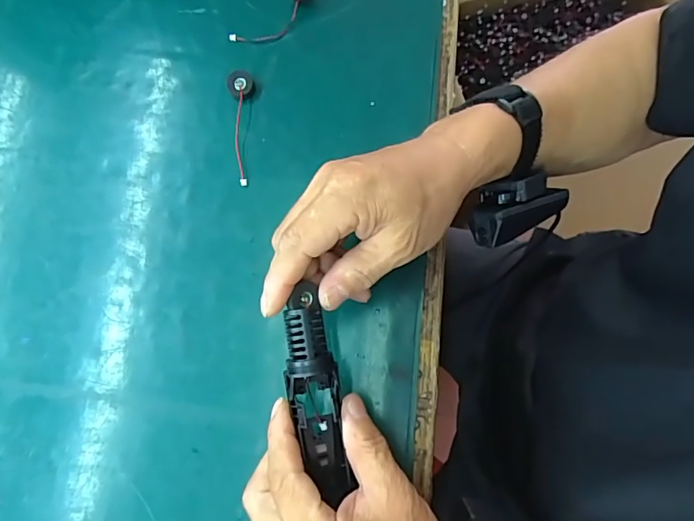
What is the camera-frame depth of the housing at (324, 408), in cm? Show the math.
Edges: (295, 285), (334, 510)
Real size across the view: about 13.6 cm
Size in pixels = sqrt((334 - 295)^2 + (510 - 285)^2) = 228 px
Focal length: about 470 px
Depth = focal length * real size / size in pixels = 470 * 13.6 / 228 = 28.0 cm
